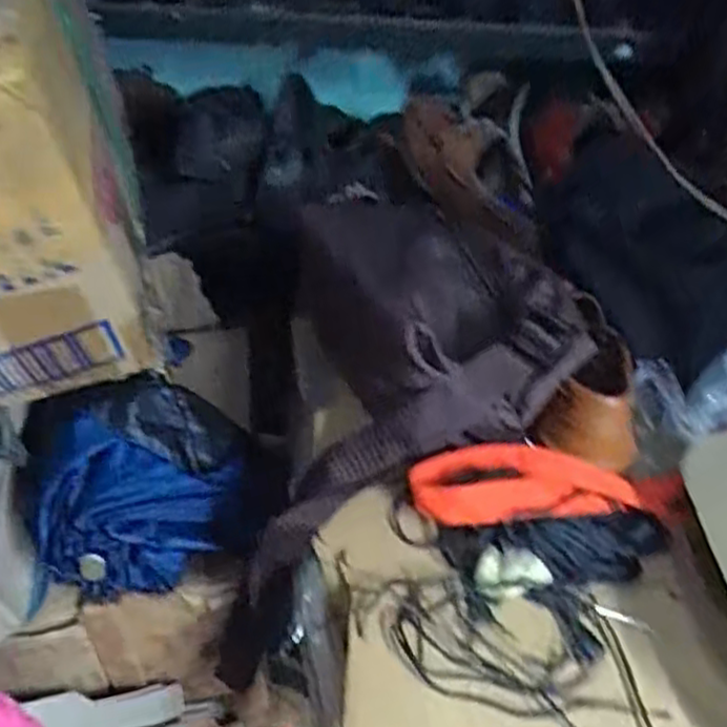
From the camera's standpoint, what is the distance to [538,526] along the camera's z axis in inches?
17.22

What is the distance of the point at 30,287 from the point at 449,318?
284 mm

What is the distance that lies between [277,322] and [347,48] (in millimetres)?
468

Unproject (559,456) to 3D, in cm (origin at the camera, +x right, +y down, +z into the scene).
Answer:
(12.5, 5.9, 48.1)

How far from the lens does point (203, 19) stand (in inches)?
27.65

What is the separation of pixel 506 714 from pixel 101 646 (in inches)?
11.89

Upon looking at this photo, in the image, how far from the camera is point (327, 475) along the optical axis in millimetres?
491

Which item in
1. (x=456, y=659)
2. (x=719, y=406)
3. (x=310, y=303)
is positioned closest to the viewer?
(x=456, y=659)

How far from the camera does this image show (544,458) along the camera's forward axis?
0.477 metres

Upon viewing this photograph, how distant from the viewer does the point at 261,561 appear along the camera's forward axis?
0.489m

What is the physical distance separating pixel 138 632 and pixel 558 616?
0.294 metres

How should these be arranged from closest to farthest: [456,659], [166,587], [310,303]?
[456,659]
[166,587]
[310,303]

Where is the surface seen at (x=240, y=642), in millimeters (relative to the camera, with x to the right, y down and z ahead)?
(-84, 190, 514)

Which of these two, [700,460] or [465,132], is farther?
[465,132]

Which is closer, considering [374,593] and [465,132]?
[374,593]

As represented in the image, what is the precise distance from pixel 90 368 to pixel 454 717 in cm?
28.5

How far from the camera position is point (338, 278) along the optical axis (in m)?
0.624

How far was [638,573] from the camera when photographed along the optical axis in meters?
0.446

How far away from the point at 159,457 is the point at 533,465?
0.249 metres

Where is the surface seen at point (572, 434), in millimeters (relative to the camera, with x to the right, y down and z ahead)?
(135, 46, 487)

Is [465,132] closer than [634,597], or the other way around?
[634,597]

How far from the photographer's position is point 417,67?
1.013 meters

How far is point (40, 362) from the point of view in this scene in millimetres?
441
